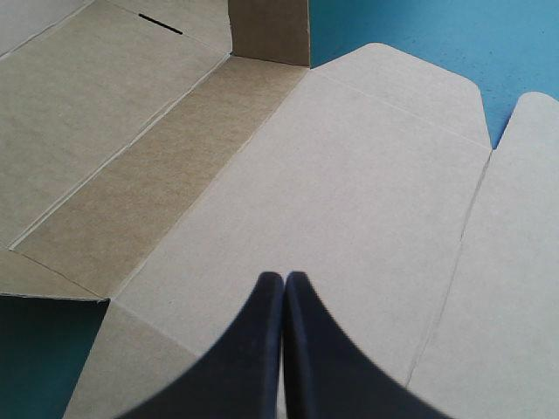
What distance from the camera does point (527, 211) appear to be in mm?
346

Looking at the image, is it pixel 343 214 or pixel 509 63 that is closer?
pixel 343 214

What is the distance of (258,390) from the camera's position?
0.217ft

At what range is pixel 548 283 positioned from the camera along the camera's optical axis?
308mm

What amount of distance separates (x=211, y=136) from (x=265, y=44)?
0.417ft

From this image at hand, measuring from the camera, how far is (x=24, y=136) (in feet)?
1.202

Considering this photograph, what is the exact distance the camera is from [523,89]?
44.3cm

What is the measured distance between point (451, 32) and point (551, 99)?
0.448 ft

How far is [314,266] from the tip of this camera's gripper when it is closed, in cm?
18.7

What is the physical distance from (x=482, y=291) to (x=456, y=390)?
73mm

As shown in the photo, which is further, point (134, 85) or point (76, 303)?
point (134, 85)

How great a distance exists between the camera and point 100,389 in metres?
0.251

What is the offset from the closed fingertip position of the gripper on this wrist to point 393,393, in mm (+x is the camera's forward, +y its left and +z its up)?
(-56, -16, 1)

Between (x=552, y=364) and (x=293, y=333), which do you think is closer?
(x=293, y=333)

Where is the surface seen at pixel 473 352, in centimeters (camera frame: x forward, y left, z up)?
(27.6, -12.4, -10.3)

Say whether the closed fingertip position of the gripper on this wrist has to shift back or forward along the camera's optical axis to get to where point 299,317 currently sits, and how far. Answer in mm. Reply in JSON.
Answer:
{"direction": "back", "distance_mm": 30}

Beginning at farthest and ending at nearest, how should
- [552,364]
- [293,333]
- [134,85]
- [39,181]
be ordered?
[134,85], [39,181], [552,364], [293,333]

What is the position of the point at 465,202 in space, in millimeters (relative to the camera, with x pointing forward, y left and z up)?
(350, -151, -10)

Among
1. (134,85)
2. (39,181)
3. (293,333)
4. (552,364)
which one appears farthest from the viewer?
(134,85)

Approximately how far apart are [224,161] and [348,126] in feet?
0.396

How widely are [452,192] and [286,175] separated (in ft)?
0.448

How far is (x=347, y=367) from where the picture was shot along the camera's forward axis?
0.074 m

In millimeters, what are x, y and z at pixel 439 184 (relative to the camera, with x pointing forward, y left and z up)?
(360, -134, 4)

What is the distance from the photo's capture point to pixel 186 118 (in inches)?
15.37

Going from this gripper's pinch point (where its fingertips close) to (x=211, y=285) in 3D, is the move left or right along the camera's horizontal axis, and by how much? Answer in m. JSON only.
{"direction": "left", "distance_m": 0.046}

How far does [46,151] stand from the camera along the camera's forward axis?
14.06 inches

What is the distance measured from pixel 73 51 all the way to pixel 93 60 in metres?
0.027
